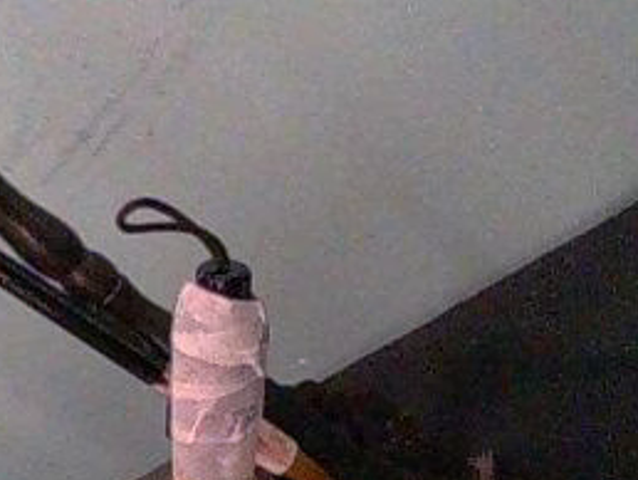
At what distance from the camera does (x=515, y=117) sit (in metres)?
0.368

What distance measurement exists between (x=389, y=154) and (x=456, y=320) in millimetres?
78

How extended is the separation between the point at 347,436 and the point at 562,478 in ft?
0.295

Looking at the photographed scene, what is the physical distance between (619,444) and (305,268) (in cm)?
15.9

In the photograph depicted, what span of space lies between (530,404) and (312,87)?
0.449 feet

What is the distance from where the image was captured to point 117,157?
398 mm

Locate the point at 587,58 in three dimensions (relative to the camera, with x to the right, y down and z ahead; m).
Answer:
(0.089, -0.061, 0.351)

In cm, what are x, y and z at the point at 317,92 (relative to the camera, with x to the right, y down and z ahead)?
(-0.1, -5.5, 37.0)

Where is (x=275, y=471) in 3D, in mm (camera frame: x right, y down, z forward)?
(-10, 55, 231)

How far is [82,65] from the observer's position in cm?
37.2

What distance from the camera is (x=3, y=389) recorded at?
0.504 metres

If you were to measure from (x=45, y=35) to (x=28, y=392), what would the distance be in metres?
0.216

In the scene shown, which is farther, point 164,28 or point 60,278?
point 164,28

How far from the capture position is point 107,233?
425mm

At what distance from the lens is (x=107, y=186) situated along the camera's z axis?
0.409 metres

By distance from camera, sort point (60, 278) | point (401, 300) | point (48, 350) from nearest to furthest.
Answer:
point (60, 278) < point (401, 300) < point (48, 350)

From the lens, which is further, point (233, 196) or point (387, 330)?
point (387, 330)

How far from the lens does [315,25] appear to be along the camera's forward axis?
13.90 inches

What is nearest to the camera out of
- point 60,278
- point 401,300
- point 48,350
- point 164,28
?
point 60,278

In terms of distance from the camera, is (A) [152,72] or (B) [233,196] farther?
(B) [233,196]

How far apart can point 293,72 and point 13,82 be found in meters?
0.113

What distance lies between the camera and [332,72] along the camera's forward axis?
364mm

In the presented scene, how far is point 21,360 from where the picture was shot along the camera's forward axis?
487mm
